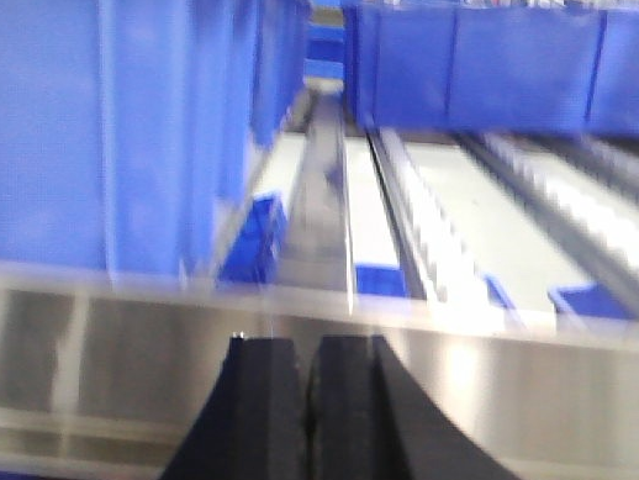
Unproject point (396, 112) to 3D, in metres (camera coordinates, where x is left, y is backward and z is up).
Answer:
(-0.105, -0.829, 0.174)

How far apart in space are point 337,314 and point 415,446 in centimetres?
17.1

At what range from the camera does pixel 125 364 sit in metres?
0.25

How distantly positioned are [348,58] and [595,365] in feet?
2.23

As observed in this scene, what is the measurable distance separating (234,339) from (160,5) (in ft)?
0.56

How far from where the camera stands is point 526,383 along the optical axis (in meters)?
0.25

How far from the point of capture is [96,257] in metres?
0.26

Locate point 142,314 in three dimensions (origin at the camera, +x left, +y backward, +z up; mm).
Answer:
(72, -247, -30)

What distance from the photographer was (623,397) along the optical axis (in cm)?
25.2

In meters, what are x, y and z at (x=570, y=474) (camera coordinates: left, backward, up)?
(-0.103, -0.261, -0.096)

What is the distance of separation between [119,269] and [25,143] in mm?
63

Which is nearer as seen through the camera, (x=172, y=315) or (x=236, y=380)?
(x=236, y=380)

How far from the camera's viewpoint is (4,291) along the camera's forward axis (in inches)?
9.69

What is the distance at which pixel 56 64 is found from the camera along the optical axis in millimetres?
230

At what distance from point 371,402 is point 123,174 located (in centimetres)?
18.8

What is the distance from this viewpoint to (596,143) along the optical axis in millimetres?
784

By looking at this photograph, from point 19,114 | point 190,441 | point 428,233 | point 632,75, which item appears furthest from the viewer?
point 632,75

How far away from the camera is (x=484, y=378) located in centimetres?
25.0

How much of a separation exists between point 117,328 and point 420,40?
25.33 inches

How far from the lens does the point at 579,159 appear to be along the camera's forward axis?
0.75 meters

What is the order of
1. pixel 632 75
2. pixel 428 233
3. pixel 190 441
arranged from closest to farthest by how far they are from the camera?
pixel 190 441, pixel 428 233, pixel 632 75

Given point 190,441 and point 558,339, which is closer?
point 190,441

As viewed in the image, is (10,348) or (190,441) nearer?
(190,441)
